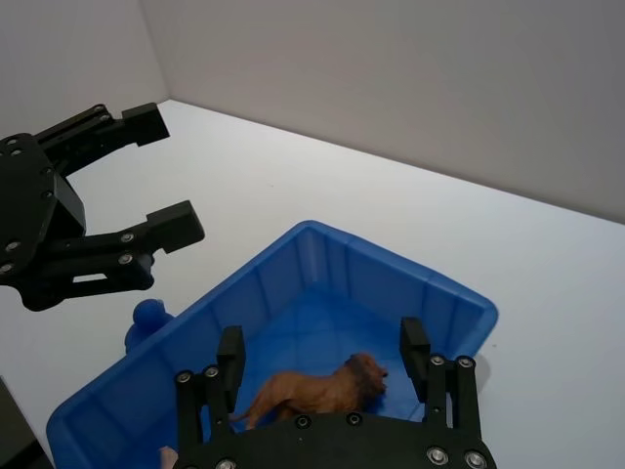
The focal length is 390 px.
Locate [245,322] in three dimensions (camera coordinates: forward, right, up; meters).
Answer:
(0.324, -0.055, -0.074)

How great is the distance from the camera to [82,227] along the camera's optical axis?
170mm

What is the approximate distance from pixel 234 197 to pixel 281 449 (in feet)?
1.455

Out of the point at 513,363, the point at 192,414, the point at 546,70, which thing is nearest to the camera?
the point at 192,414

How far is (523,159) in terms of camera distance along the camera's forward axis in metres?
0.438

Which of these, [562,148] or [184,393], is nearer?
[184,393]

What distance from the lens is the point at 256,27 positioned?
581mm

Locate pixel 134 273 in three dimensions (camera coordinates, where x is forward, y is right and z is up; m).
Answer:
(0.146, -0.067, -0.014)

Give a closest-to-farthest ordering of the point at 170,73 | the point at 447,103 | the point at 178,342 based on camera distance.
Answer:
the point at 178,342
the point at 447,103
the point at 170,73

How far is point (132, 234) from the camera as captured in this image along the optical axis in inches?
5.99

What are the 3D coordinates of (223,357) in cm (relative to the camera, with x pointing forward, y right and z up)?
(15.8, -3.6, -5.0)

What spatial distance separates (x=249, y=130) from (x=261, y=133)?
2.9cm

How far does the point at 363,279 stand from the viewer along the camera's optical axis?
331 millimetres

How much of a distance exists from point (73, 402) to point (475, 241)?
37.7cm

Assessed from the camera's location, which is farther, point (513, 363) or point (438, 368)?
point (513, 363)

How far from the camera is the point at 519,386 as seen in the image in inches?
11.22

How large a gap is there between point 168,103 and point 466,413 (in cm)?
85.0

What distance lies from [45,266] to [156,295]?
0.271m

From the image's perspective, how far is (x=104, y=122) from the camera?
7.74 inches

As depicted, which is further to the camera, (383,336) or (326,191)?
(326,191)

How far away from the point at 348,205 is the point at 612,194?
28.2 cm

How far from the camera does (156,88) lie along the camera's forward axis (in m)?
0.816

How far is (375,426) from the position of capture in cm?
10.8
